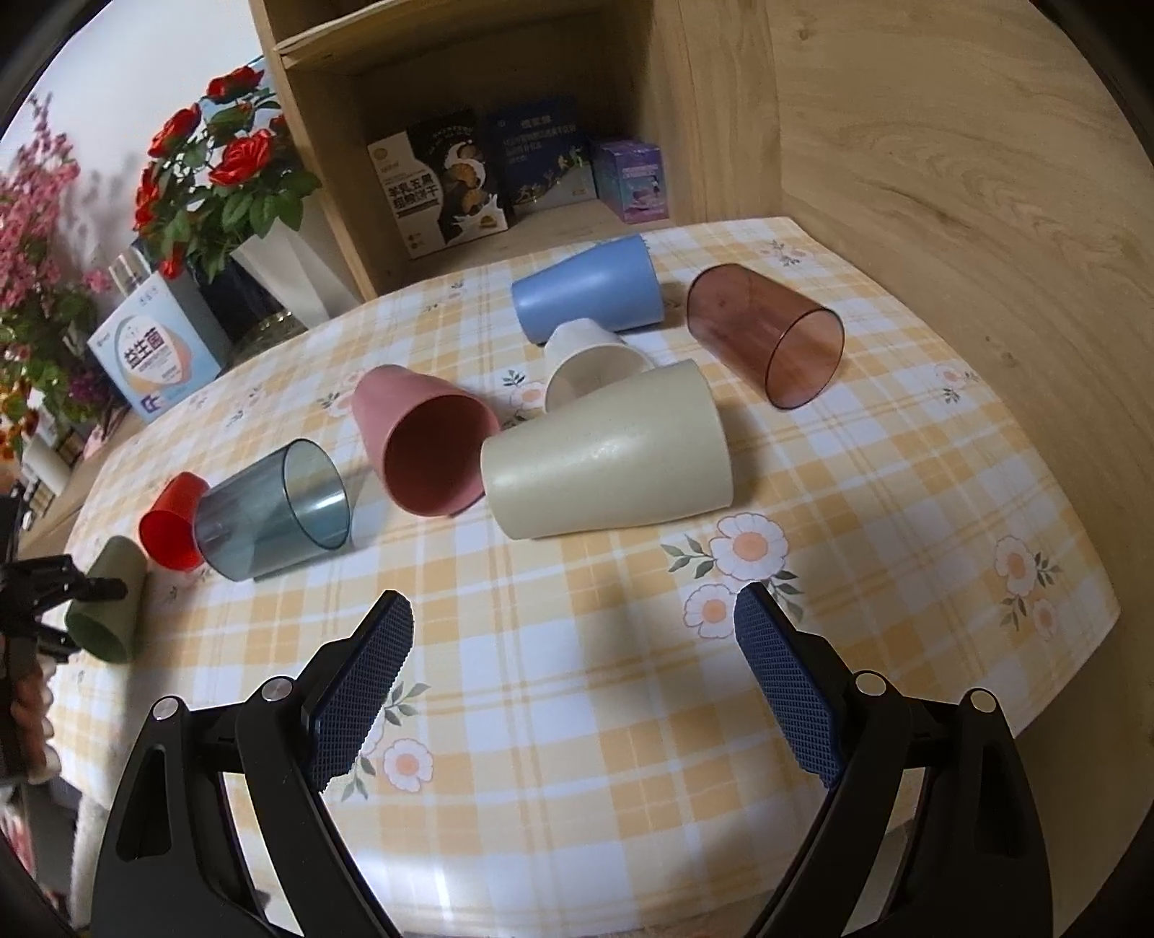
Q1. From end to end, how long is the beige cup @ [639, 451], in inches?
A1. My estimate is 4.1 in.

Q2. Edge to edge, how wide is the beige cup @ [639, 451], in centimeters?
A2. Maybe 6.1 cm.

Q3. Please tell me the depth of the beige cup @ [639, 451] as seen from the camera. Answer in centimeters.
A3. About 17.9 cm from the camera.

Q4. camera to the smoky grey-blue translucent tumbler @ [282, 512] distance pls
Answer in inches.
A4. 8.0 in, roughly.

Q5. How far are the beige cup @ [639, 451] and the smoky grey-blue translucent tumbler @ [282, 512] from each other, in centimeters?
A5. Roughly 18.7 cm in a straight line.

